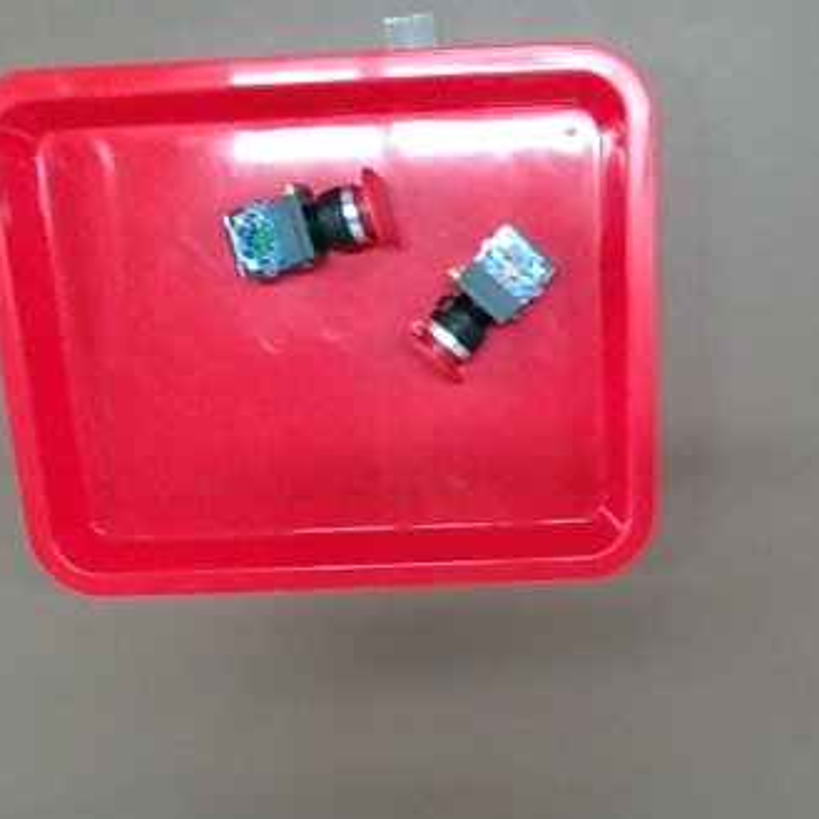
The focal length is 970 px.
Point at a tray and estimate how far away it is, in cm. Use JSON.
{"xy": [299, 471], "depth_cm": 52.7}
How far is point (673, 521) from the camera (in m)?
0.533
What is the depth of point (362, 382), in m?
0.514
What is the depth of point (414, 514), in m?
0.532
